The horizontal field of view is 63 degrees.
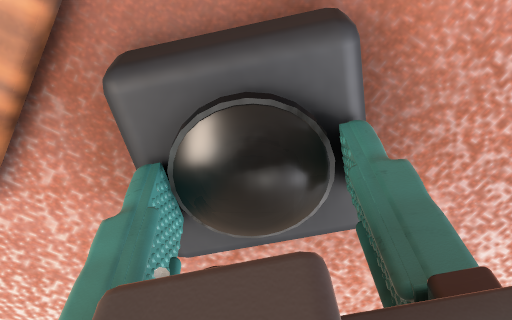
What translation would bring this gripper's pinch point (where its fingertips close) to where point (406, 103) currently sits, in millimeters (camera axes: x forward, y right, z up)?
(20, 64, 29)

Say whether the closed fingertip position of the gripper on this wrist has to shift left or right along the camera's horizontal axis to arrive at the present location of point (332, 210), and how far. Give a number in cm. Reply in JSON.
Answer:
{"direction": "right", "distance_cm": 3.1}

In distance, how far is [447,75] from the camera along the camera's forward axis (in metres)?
0.172

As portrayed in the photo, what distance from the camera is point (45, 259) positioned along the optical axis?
21.9cm

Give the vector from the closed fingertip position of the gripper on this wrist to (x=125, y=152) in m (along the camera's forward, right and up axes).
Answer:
(0.029, -0.058, 0.009)

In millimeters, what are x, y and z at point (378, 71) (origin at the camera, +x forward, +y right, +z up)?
(171, 50, 36)

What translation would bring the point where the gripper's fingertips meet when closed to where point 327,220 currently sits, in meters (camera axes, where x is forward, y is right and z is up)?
(0.014, 0.029, -0.019)

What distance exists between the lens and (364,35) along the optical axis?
16.3 cm

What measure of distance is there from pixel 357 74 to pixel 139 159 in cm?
8.3

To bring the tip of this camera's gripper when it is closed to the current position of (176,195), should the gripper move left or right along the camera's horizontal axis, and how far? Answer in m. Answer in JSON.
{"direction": "left", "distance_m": 0.029}

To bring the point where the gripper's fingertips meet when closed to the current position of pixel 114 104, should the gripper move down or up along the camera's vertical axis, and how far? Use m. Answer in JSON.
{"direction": "up", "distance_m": 0.024}

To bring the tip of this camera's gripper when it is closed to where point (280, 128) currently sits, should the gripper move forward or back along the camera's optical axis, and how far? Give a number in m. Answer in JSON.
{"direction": "back", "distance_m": 0.021}

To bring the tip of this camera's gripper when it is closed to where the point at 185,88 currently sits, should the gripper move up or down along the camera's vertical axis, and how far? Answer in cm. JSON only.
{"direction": "up", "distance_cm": 2.9}

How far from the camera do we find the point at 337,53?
136 millimetres

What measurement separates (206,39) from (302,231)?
0.085 metres

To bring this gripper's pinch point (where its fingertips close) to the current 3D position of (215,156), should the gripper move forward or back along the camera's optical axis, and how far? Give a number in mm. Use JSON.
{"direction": "back", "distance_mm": 20}

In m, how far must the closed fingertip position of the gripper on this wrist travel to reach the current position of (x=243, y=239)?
0.034

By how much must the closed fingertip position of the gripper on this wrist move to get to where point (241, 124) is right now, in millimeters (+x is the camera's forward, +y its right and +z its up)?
(-23, -5, 17)

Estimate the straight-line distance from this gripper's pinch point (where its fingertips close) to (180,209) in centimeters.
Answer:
3.5
